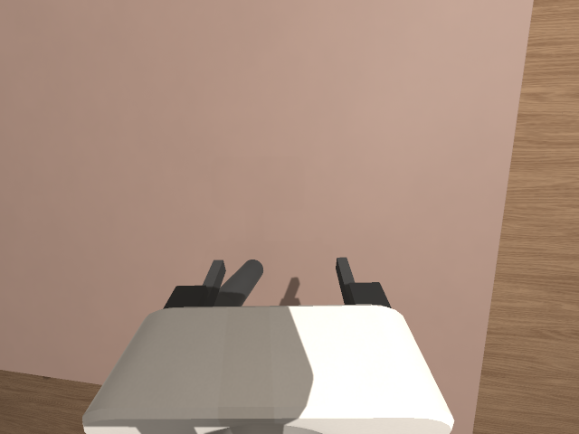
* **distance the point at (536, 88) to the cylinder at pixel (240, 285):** 155.9 cm.
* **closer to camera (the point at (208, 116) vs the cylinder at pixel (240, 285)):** The cylinder at pixel (240, 285).
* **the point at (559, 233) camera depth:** 102.4 cm.
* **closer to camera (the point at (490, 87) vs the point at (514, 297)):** The point at (490, 87).
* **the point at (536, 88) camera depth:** 97.1 cm.
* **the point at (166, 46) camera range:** 21.2 cm.
